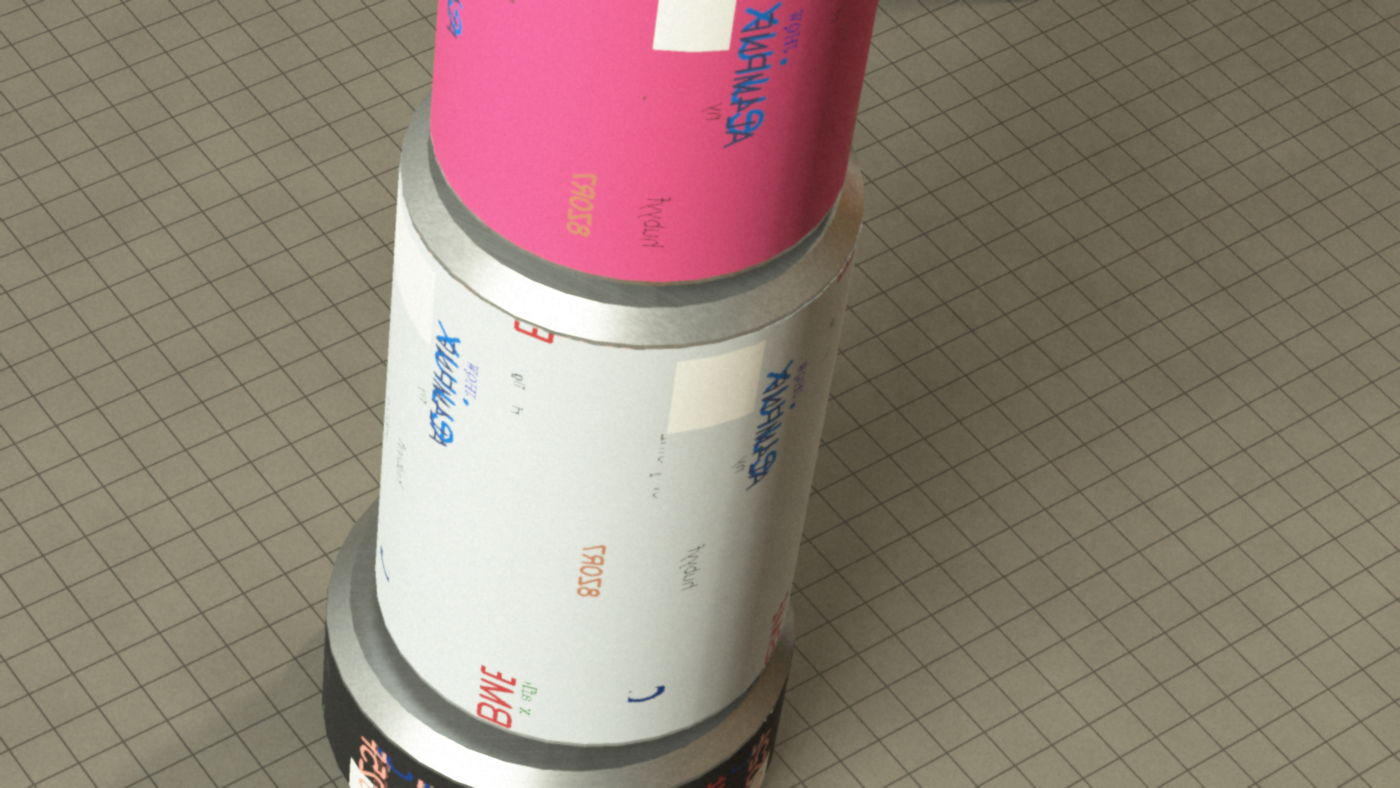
Along the camera's viewing axis, point (1065, 556) is 71.4 cm out.
The z-distance from the camera to the can at (595, 469) is 56.7 cm.
As far as I can tell, point (684, 149) is 52.3 cm from the camera.
Point (706, 674) lies at roughly 61.6 cm from the camera.
